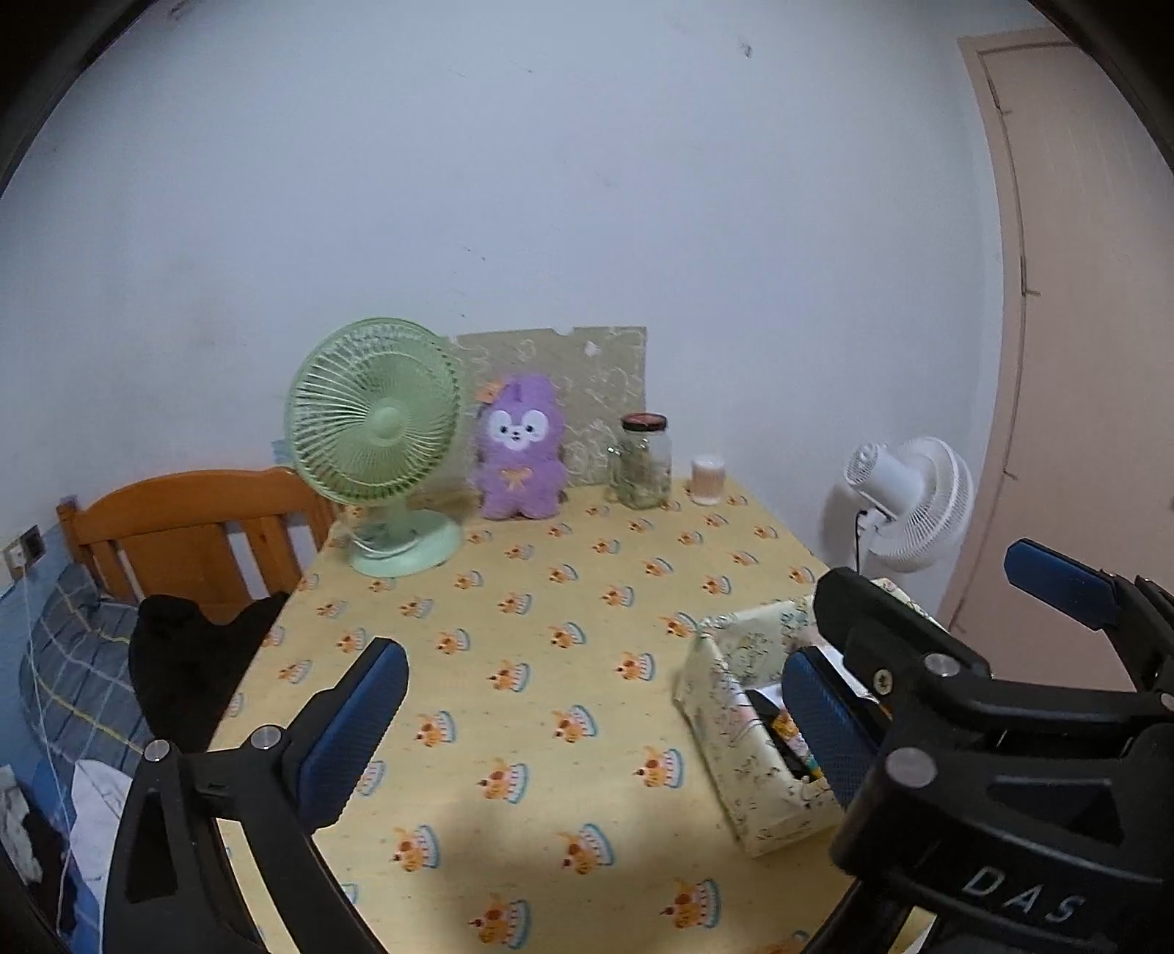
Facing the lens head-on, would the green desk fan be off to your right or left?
right
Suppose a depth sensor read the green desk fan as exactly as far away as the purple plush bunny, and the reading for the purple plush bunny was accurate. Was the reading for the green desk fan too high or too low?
too high
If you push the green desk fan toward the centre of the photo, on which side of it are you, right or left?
left
